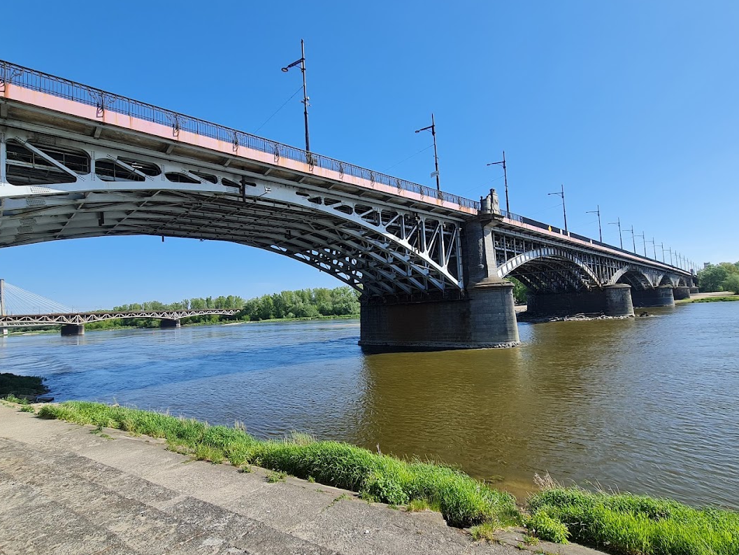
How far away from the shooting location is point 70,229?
20.3m

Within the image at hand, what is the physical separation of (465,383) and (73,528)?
15.2 metres

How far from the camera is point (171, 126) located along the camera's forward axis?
15.2 meters

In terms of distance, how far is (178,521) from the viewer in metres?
4.11

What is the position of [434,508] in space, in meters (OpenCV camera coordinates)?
(0.73, 2.57, 4.57)

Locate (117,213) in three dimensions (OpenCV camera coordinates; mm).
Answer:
(-11693, -2950, 19681)

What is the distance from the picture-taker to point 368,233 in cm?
2618

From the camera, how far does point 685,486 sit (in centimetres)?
679

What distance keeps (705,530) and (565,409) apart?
8.56m

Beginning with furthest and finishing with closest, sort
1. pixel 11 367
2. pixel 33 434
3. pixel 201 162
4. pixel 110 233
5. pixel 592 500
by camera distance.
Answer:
pixel 11 367 → pixel 110 233 → pixel 201 162 → pixel 33 434 → pixel 592 500

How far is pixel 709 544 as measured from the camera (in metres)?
3.63

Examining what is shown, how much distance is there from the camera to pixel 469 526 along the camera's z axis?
416 cm

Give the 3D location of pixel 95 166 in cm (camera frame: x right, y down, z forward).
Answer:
(-1002, -404, 1553)

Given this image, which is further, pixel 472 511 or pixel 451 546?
pixel 472 511

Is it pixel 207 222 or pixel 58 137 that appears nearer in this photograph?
pixel 58 137

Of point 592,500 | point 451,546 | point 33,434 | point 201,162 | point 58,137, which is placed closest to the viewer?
point 451,546

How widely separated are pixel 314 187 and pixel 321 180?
78 centimetres

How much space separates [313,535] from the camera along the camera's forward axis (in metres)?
3.79

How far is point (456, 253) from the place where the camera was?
1230 inches

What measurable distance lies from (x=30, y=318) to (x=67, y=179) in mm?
65432

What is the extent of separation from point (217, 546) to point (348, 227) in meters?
22.6

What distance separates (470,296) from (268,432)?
2148cm
